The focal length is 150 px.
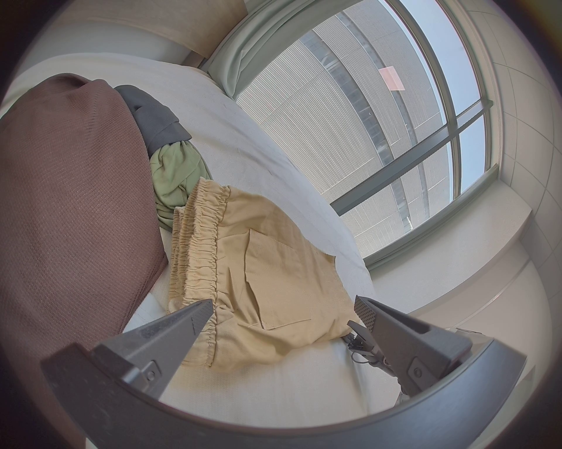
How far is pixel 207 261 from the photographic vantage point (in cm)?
11.4

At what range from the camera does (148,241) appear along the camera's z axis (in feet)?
0.355

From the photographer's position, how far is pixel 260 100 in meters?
0.868

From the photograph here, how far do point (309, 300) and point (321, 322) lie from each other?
0.042 metres

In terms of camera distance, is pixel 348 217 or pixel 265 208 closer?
pixel 265 208

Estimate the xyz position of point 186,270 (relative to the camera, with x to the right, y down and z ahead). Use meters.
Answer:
(-0.070, 0.033, 0.099)

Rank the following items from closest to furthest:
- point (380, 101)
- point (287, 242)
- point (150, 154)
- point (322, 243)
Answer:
point (150, 154) → point (287, 242) → point (322, 243) → point (380, 101)

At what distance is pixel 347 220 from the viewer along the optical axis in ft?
5.210

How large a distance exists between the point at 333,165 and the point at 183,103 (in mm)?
1197

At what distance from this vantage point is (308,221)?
0.546 m

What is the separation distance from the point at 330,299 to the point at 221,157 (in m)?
0.389

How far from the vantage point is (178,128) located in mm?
177

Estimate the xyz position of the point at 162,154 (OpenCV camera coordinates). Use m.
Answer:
(-0.141, -0.085, 0.140)

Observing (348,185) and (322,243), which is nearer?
(322,243)

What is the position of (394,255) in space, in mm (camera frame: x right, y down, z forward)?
(1366, 366, 1540)

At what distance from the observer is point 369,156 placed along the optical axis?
1.176 meters

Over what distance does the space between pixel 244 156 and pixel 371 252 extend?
1910 millimetres

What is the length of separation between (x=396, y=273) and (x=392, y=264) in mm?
127

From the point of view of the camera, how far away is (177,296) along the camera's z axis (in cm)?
9.7

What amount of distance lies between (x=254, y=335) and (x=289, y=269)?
13.2 cm

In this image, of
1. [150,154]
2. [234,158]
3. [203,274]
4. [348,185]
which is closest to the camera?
[203,274]

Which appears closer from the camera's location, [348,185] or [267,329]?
[267,329]

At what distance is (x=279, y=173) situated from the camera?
572mm
